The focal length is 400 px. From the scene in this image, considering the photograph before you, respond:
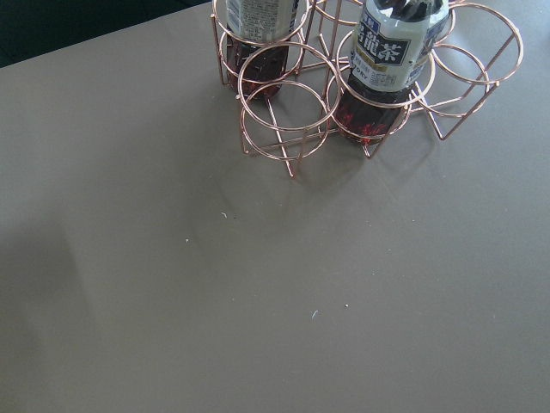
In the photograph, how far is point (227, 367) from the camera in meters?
0.38

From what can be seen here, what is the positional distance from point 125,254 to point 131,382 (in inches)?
4.78

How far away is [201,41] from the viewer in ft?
1.58

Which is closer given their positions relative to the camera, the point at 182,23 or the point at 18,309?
the point at 18,309

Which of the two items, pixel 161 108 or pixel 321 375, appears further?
pixel 161 108

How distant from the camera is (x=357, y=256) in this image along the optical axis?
415 mm

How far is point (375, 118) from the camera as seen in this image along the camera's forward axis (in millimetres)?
383

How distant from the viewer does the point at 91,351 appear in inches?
14.86

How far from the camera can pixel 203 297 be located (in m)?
0.40

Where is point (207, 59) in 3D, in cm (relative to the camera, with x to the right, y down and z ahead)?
(-8.0, -17.6, 47.4)

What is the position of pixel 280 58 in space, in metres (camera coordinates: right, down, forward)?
(0.005, -0.153, 0.408)

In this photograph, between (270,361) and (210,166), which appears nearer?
(270,361)

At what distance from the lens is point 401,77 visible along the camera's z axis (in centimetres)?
32.7

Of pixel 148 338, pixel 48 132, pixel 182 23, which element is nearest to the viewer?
pixel 148 338

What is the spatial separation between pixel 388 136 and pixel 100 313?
13.90 inches

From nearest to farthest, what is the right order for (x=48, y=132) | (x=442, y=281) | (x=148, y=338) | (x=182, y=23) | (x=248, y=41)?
(x=248, y=41)
(x=148, y=338)
(x=442, y=281)
(x=48, y=132)
(x=182, y=23)

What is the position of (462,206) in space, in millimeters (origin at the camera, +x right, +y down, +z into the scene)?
(204, -2, 435)

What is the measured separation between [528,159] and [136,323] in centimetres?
46.0

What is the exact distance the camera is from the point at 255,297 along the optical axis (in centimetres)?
39.8

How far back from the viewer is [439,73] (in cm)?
48.2

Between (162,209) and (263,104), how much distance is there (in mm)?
165

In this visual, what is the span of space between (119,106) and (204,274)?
215 mm

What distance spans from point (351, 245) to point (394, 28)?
214mm
